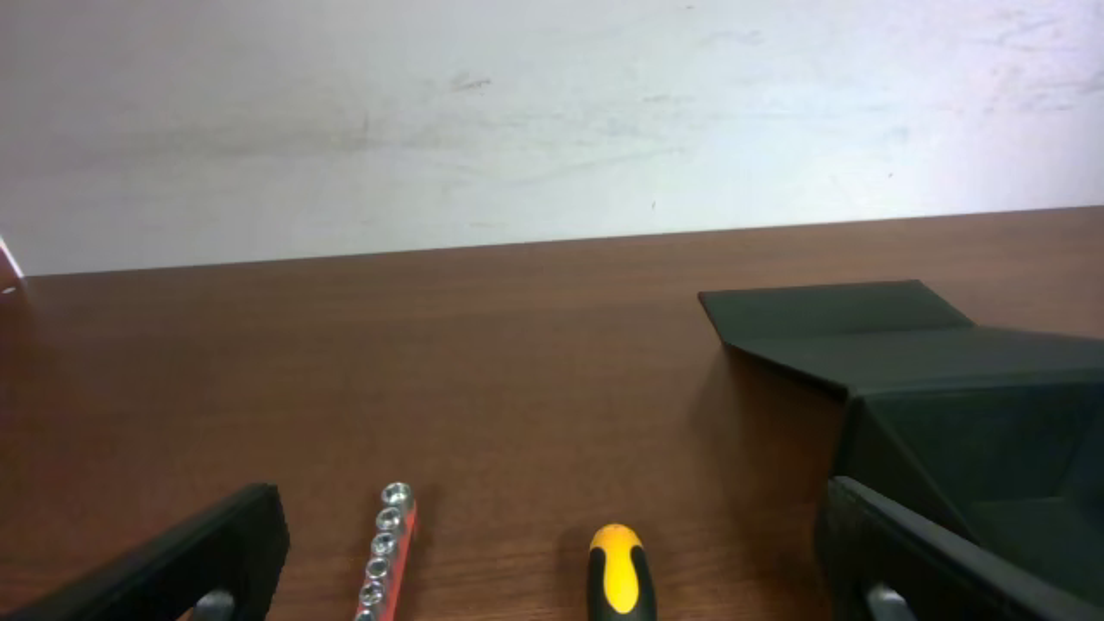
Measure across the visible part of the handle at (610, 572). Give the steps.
Actual span ~ 2.6 cm
Edges: (589, 572), (649, 572)
Apparent span = 649 - 589 = 60 px
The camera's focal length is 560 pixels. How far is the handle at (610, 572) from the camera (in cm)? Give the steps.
Depth = focal length * actual span / apparent span = 560 * 2.6 / 60 = 24.3 cm
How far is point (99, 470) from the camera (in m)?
0.341
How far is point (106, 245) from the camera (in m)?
0.571
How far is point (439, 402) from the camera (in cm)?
38.4
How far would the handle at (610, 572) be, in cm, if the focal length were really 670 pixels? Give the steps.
Depth = focal length * actual span / apparent span = 670 * 2.6 / 60 = 29.0 cm
